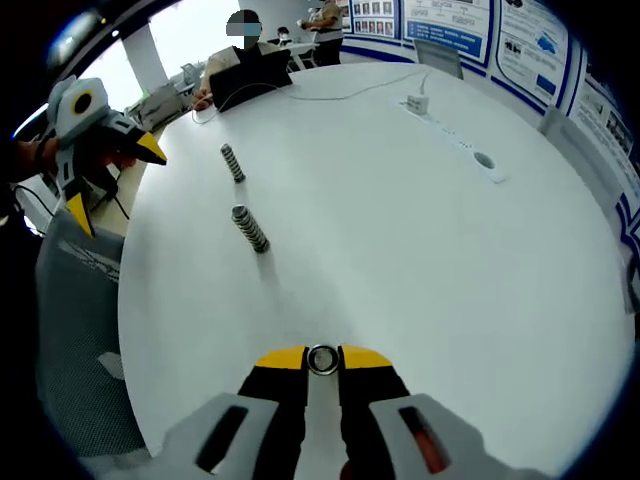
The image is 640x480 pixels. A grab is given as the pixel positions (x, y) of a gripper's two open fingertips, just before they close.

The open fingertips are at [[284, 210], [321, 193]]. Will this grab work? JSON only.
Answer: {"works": false, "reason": "misses"}

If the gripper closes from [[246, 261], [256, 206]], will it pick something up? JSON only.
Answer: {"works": true}

